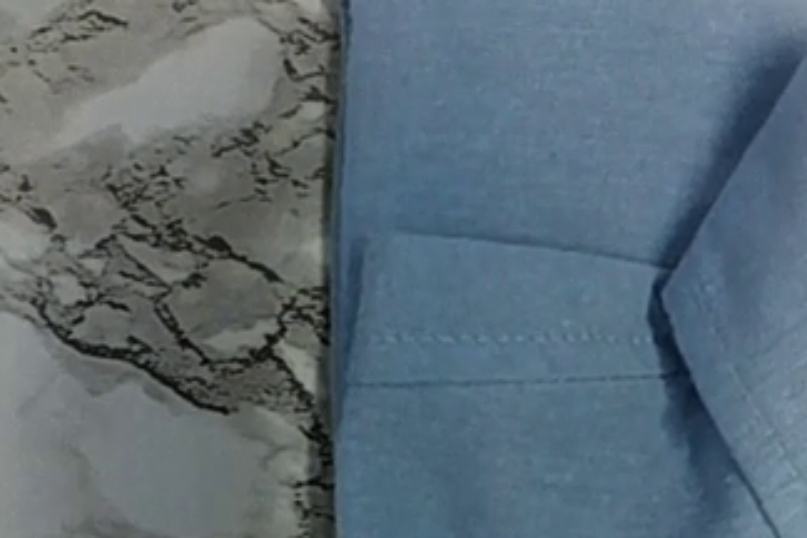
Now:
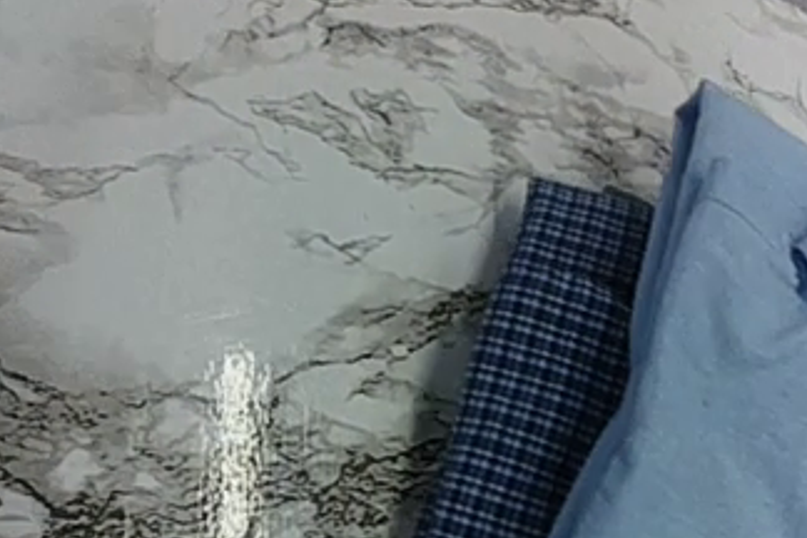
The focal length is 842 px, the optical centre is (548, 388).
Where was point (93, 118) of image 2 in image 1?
out of view
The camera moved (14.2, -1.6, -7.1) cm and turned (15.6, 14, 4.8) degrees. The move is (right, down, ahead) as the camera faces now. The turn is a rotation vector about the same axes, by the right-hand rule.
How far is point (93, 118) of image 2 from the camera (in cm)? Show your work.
Match in image 1: out of view, so can't triangulate
Estimated depth ≈ 25.7 cm
